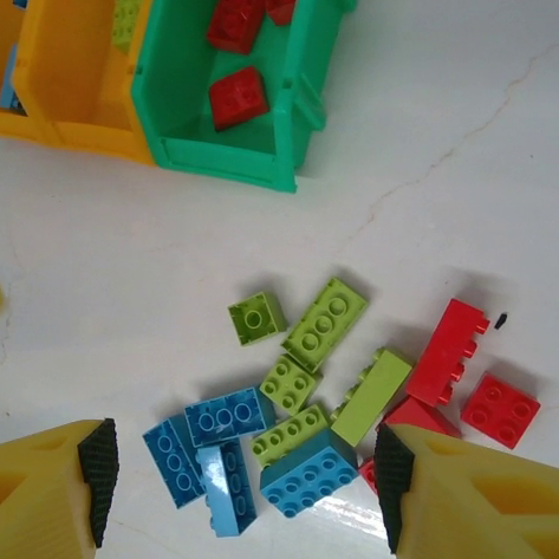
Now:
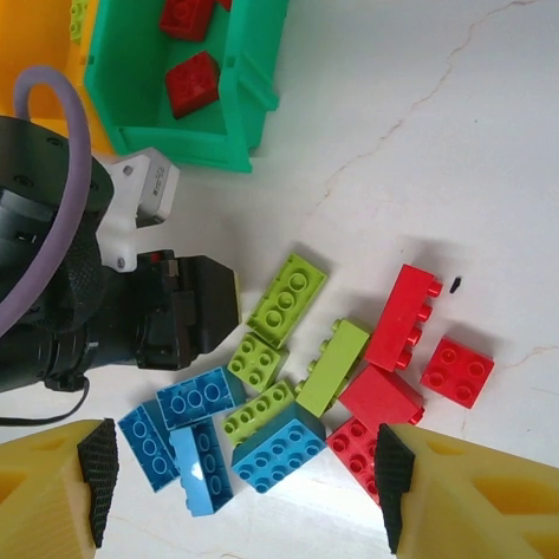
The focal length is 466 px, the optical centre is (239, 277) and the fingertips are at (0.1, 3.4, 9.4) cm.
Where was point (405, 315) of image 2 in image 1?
[450, 350]
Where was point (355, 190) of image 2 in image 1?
[400, 217]
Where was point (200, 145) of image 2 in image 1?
[245, 163]
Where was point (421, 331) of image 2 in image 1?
[464, 366]
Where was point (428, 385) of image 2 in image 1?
[470, 423]
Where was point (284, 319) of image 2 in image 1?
[320, 343]
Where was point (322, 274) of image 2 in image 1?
[362, 301]
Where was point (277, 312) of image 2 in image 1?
[313, 336]
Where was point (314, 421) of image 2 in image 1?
[348, 449]
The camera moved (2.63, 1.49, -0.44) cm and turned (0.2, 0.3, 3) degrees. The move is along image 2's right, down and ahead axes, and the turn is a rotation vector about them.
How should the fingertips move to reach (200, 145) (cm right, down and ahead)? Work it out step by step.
Same point in image 1: (245, 163)
Lens distortion: small
Without the rotation = (245, 163) rotated by (-0.2, -0.3, -3) degrees = (237, 165)
Shift in x = 237 - 200 = 37 px
Pixels from centre = 237 - 239 = -2 px
Depth = (focal length * move right - pixels from centre * move ahead) / shift = (466 * 2.63 - (-2) * (-0.44)) / 37 = (1225.58 - 0.88) / 37 = 1224.7 / 37 = 33.1 cm
Right of the camera = (x - centre x) * depth / focal length = (200 - 239) * 33.1 / 466 = -2.8 cm
Down from the camera = (y - centre y) * depth / focal length = (145 - 277) * 33.1 / 466 = -9.4 cm
From the fingertips = (right, down, depth) - fingertips = (-2.8, -9.4, 33.1) - (0.1, 3.4, 9.4) = (-2.9, -12.8, 23.7) cm
Between the fingers? no
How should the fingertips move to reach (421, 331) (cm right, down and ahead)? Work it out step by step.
Same point in image 1: (464, 366)
Lens distortion: small
Without the rotation = (464, 366) rotated by (-0.2, -0.3, -3) degrees = (466, 356)
Shift in x = 466 - 421 = 45 px
Pixels from centre = 466 - 239 = 227 px
Depth = (focal length * move right - pixels from centre * move ahead) / shift = (466 * 2.63 - 227 * (-0.44)) / 45 = (1225.58 - (-99.88)) / 45 = 1325.46 / 45 = 29.5 cm
Right of the camera = (x - centre x) * depth / focal length = (421 - 239) * 29.5 / 466 = 11.5 cm
Down from the camera = (y - centre y) * depth / focal length = (331 - 277) * 29.5 / 466 = 3.4 cm
From the fingertips = (right, down, depth) - fingertips = (11.5, 3.4, 29.5) - (0.1, 3.4, 9.4) = (11.4, 0.0, 20.1) cm
Between the fingers? no
